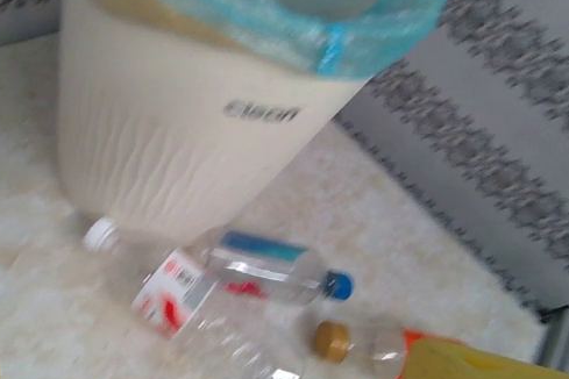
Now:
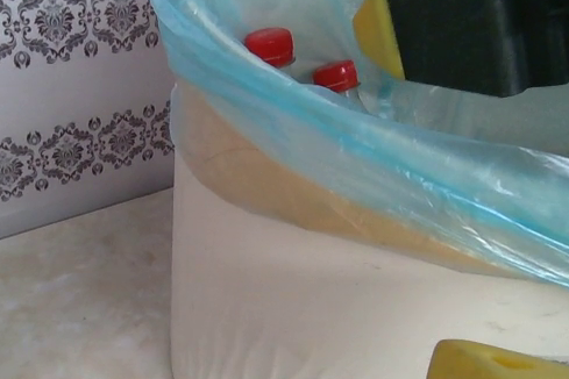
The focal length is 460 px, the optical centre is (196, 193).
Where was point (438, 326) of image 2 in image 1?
[223, 88]
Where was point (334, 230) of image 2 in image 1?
[170, 30]
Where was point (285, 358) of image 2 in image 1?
[145, 128]
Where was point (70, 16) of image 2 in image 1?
out of view
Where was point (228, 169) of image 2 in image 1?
out of view
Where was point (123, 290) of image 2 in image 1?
[11, 119]
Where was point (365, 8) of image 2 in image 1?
out of view
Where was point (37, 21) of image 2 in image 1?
out of view
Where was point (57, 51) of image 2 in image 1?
out of view
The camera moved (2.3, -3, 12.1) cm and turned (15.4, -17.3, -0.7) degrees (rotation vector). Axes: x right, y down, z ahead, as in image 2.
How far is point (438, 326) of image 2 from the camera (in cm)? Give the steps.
In image 1: (223, 88)
Lens distortion: small
Corrected for the turn = (223, 88) rotated by (-15.4, 17.3, 0.7) degrees = (368, 213)
Shift in y = 213 − 326 = -113 px
Pixels from centre = 213 − 193 = 20 px
Depth = (focal length × move down − pixels from centre × move ahead) / shift = (460 × (-3) − 20 × 12.1) / (-113) = (-1380 − 242) / (-113) = -1622 / (-113) = 14.4 cm
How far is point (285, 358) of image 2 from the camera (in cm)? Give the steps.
In image 1: (145, 128)
Lens distortion: small
Corrected for the turn = (145, 128) rotated by (-15.4, 17.3, 0.7) degrees = (286, 254)
Shift in y = 254 − 358 = -104 px
Pixels from centre = 254 − 193 = 61 px
Depth = (focal length × move down − pixels from centre × move ahead) / shift = (460 × (-3) − 61 × 12.1) / (-104) = (-1380 − 738.1) / (-104) = -2118.1 / (-104) = 20.4 cm
